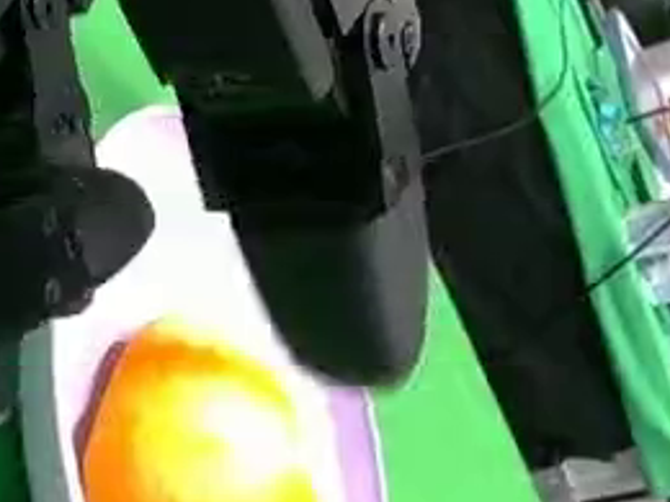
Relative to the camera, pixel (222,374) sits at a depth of 267 mm.
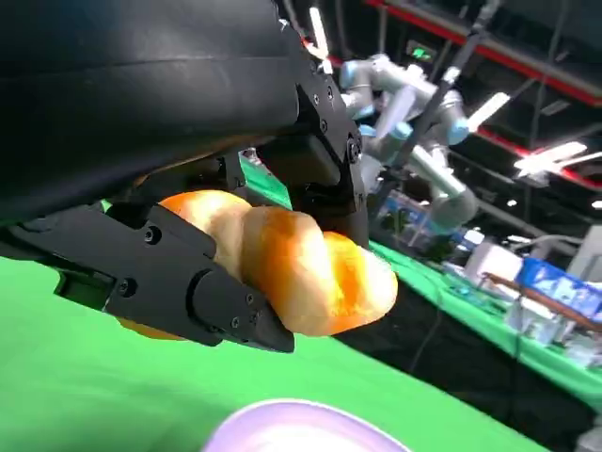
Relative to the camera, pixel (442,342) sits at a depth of 779 mm.
